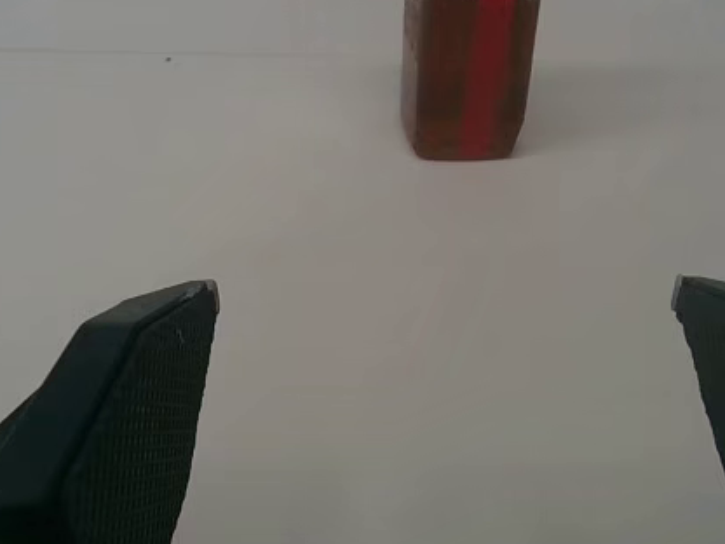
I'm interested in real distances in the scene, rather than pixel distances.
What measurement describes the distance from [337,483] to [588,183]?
16.2 centimetres

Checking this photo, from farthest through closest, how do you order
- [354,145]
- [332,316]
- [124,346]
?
[354,145] → [332,316] → [124,346]

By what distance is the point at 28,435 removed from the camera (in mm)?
64

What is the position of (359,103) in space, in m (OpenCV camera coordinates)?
(-0.001, -0.073, 0.298)

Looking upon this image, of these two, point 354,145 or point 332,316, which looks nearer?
point 332,316

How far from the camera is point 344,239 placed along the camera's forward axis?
0.738 feet

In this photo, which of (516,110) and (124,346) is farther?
(516,110)

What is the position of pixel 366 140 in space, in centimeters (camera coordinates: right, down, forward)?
(0.2, -5.3, 27.6)

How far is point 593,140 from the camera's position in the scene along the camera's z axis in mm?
277

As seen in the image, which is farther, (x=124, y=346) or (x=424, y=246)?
(x=424, y=246)

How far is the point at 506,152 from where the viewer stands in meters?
0.261

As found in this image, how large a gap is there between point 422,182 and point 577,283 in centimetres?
7.3

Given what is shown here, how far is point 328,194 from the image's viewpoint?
0.247m

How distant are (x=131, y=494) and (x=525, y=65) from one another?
20.5 cm

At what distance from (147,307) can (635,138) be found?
245 millimetres

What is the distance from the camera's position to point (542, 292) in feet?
0.670

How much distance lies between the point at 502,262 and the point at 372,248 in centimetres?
4.2

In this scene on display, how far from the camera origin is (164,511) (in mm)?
79

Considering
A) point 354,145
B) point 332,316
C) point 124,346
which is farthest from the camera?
point 354,145

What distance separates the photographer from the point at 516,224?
23.4 cm

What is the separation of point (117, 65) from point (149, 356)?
0.939 feet

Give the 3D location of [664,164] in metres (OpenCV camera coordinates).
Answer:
(0.118, -0.042, 0.262)

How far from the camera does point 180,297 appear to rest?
91 millimetres
